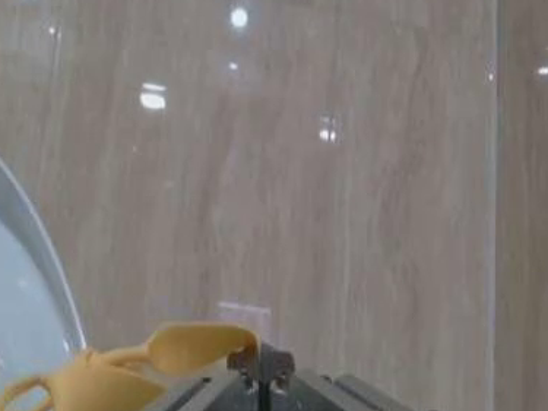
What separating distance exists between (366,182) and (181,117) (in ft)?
0.656

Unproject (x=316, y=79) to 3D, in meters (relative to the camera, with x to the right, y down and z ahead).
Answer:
(0.046, -0.103, 0.525)

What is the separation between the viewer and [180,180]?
0.480 metres

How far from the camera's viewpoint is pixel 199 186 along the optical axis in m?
0.481

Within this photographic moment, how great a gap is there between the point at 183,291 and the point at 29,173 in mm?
175

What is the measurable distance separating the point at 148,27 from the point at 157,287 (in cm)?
21.3

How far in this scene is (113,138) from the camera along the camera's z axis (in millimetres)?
478

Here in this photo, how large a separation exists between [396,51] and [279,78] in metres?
0.136

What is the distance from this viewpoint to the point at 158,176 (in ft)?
1.565

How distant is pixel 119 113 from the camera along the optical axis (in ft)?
1.590

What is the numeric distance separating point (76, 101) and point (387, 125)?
330 millimetres

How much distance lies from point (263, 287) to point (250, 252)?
1.16 inches

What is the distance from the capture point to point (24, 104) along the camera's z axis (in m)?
0.468

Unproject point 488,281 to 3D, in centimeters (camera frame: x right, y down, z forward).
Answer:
(22.0, 5.9, 49.9)

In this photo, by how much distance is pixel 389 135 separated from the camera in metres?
0.522

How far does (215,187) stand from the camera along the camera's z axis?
0.484 m

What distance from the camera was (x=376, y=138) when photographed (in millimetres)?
520

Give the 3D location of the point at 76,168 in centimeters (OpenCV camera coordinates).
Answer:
(-19.7, -2.7, 46.3)
